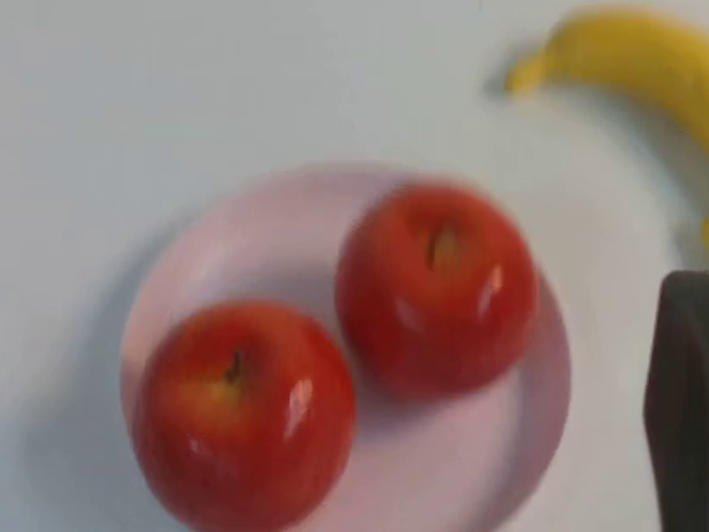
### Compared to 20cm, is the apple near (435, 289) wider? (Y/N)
N

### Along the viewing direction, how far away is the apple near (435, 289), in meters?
0.375m

